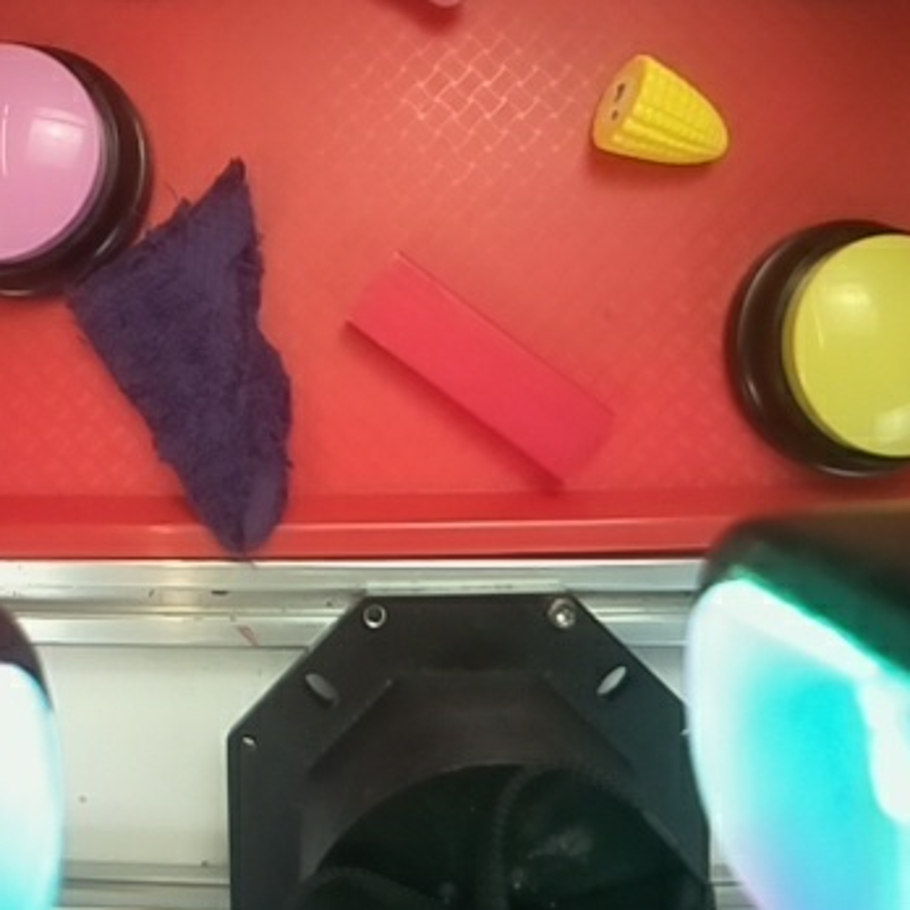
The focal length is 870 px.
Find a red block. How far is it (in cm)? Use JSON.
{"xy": [479, 367], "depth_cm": 28.7}
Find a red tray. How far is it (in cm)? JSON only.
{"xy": [380, 464], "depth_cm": 29.4}
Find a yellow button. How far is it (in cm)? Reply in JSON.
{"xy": [887, 346], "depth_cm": 26.5}
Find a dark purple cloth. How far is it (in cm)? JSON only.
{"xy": [200, 346], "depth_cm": 28.6}
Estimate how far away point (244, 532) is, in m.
0.283
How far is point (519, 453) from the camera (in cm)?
29.4
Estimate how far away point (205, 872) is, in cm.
28.2
